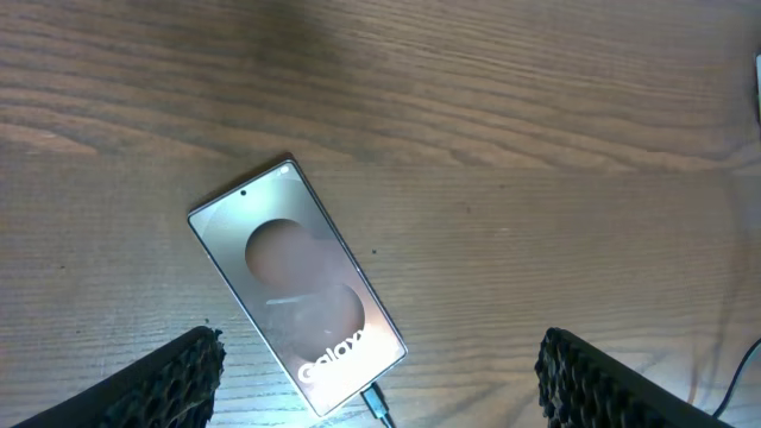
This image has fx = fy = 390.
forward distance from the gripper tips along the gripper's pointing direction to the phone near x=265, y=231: 6.1 inches
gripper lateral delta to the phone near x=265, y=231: 3.1 inches to the left
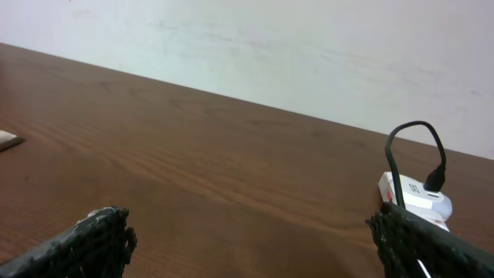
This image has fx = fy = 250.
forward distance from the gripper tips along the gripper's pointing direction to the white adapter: 6.9 inches
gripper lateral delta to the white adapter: 8.9 inches to the right
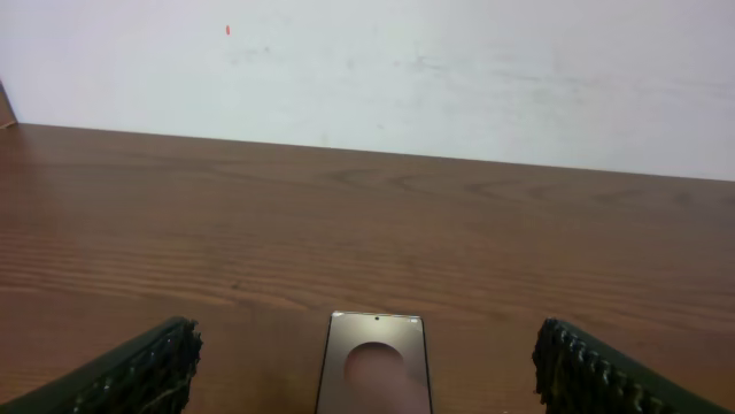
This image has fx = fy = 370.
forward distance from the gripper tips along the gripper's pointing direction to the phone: 4.6 inches
